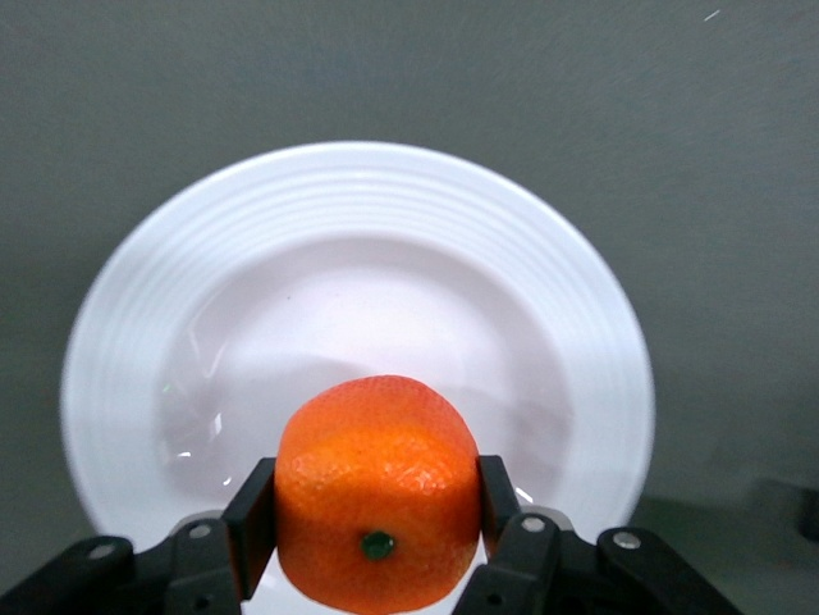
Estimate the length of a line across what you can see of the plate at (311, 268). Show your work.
Actual size ≈ 21.5 cm
Edges: (68, 350), (641, 337)
Apparent size = √((641 − 68)² + (350 − 337)²) = 573 px
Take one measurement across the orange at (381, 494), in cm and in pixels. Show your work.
Actual size ≈ 5.7 cm
Edges: (275, 500), (479, 490)
Apparent size = √((479 − 275)² + (500 − 490)²) = 204 px
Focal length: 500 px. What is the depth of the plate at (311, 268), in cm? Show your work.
Depth = focal length × actual size ÷ apparent size = 500 × 21.5 ÷ 573 = 18.8 cm
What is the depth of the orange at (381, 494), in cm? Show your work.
Depth = focal length × actual size ÷ apparent size = 500 × 5.7 ÷ 204 = 14.0 cm
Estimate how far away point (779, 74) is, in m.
0.19
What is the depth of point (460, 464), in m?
0.14
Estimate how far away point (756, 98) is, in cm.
18.9
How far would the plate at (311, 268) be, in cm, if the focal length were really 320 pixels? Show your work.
Depth = focal length × actual size ÷ apparent size = 320 × 21.5 ÷ 573 = 12.0 cm
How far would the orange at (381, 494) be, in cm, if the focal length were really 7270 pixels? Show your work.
Depth = focal length × actual size ÷ apparent size = 7270 × 5.7 ÷ 204 = 203.1 cm
